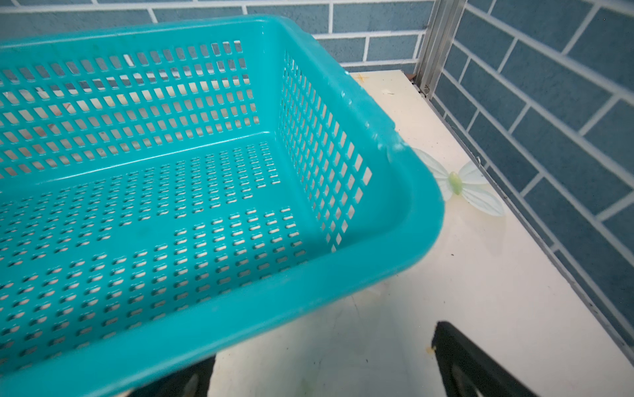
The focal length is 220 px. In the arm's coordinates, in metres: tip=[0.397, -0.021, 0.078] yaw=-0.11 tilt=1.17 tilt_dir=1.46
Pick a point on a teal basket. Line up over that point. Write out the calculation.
Teal basket: at (216, 188)
Spot straight below the gripper: (321, 333)
Error right in the image ≈ -0.109 m
Error up in the image ≈ 0.138 m
Image right, in the arm's axes = (cos(yaw), sin(yaw)) = (cos(-0.11), sin(-0.11)) = (0.994, -0.110)
Image up, in the arm's axes = (-sin(yaw), cos(yaw)) = (0.110, 0.994)
Move = error right · image right + error up · image up = -0.109 · (0.994, -0.110) + 0.138 · (0.110, 0.994) = (-0.093, 0.149) m
Goal = tip + move = (0.397, -0.021) + (-0.093, 0.149) = (0.304, 0.128) m
Distance to move = √((-0.093)² + 0.149²) = 0.176 m
Already lined up (within 0.02 m)? 0.176 ≥ 0.02, so no
